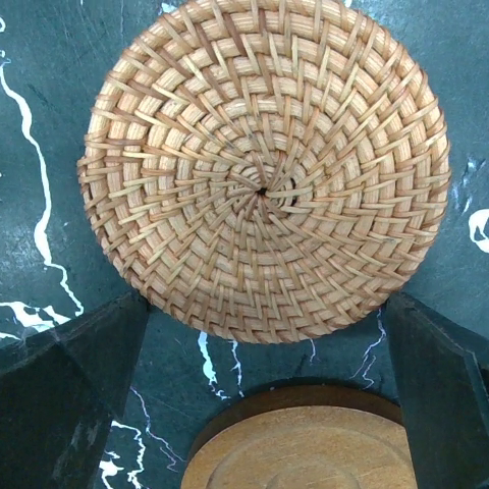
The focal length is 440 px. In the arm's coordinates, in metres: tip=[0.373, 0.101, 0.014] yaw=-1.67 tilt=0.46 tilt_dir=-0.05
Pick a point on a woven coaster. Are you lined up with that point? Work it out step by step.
Woven coaster: pixel (265, 170)
Where the gripper would land: (262, 301)
Error right in the picture ≈ 0.003 m
Error up in the picture ≈ 0.045 m
Picture right, in the arm's axes = (cos(yaw), sin(yaw)) = (cos(-1.67), sin(-1.67)) = (-0.099, -0.995)
Picture up, in the arm's axes = (-sin(yaw), cos(yaw)) = (0.995, -0.099)
Move = error right × picture right + error up × picture up = 0.003 × (-0.099, -0.995) + 0.045 × (0.995, -0.099) = (0.044, -0.007) m
New position = tip + move = (0.373, 0.101) + (0.044, -0.007) = (0.417, 0.094) m
Length of the move = √(0.044² + (-0.007)²) = 0.045 m
Lined up (within 0.02 m)? 0.045 ≥ 0.02, so no
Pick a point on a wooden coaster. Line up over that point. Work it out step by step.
Wooden coaster: pixel (331, 443)
Where the gripper would land: (262, 301)
Error right in the picture ≈ 0.026 m
Error up in the picture ≈ -0.063 m
Picture right, in the arm's axes = (cos(yaw), sin(yaw)) = (cos(-1.67), sin(-1.67)) = (-0.099, -0.995)
Picture up, in the arm's axes = (-sin(yaw), cos(yaw)) = (0.995, -0.099)
Move = error right × picture right + error up × picture up = 0.026 × (-0.099, -0.995) + (-0.063) × (0.995, -0.099) = (-0.065, -0.020) m
New position = tip + move = (0.373, 0.101) + (-0.065, -0.020) = (0.308, 0.081) m
Length of the move = √((-0.065)² + (-0.020)²) = 0.068 m
Lined up before moving (within 0.02 m)? 0.068 ≥ 0.02, so no
